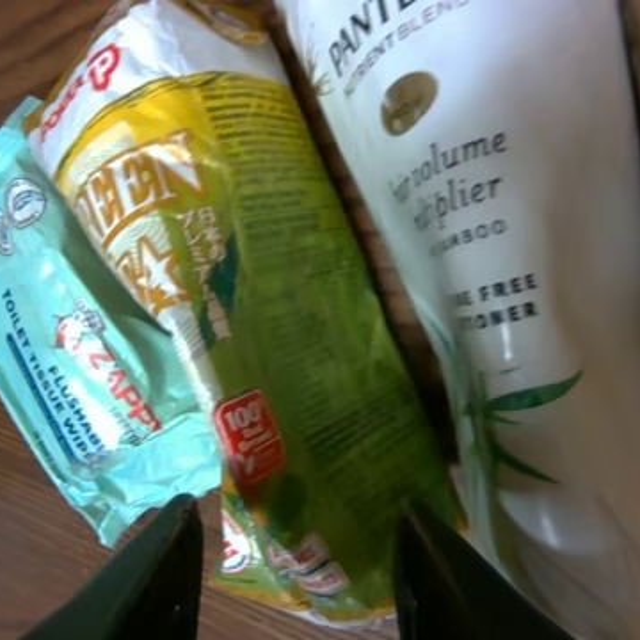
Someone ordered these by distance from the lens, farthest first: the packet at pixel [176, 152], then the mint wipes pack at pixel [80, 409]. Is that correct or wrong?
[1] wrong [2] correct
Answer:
[1] wrong
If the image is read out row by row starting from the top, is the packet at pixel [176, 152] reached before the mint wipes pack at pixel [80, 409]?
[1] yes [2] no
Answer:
[1] yes
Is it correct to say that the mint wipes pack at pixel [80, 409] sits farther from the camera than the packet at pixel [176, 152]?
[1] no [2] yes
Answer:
[2] yes
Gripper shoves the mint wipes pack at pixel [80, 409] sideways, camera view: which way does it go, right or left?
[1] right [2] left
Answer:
[2] left
